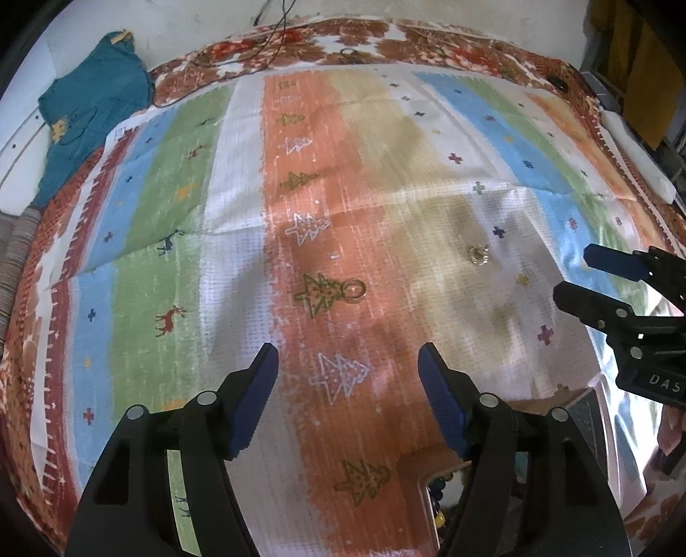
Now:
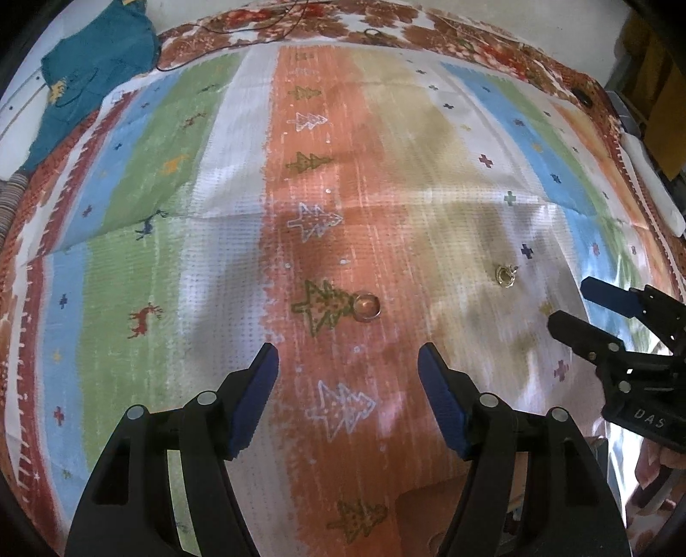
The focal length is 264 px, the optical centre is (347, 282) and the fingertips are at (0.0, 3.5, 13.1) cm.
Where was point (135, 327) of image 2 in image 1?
[162, 327]
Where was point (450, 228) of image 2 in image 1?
[424, 220]
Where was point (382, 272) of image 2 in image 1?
[366, 262]
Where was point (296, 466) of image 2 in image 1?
[303, 428]
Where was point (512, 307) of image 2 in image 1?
[487, 282]
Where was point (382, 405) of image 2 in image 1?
[374, 371]
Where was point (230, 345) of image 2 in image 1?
[245, 330]
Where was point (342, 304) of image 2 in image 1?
[334, 291]
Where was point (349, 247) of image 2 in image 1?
[337, 245]
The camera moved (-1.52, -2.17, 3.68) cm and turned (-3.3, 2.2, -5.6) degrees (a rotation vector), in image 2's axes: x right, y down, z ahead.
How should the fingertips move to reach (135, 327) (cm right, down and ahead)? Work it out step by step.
Same point in image 1: (162, 327)
Lens distortion: too large to triangulate
Estimated depth ≈ 14.8 cm
Right of the camera ≈ -15.8 cm
Down from the camera ≈ 3.4 cm
Offset = (right, down, depth) - fingertips = (-15.8, 3.4, 14.8) - (0.0, 3.5, 13.1) = (-15.8, -0.1, 1.7) cm
If I closed now, would that point be between the fingertips? no
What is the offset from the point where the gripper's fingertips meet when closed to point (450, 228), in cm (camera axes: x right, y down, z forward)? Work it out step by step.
Same point in image 1: (424, 220)
Lens distortion: too large to triangulate
Estimated depth ≈ 20.5 cm
Right of the camera ≈ 8.6 cm
Down from the camera ≈ -4.5 cm
Offset = (right, down, depth) - fingertips = (8.6, -4.5, 20.5) - (0.0, 3.5, 13.1) = (8.6, -8.0, 7.4) cm
If I closed now, would that point be between the fingertips? no
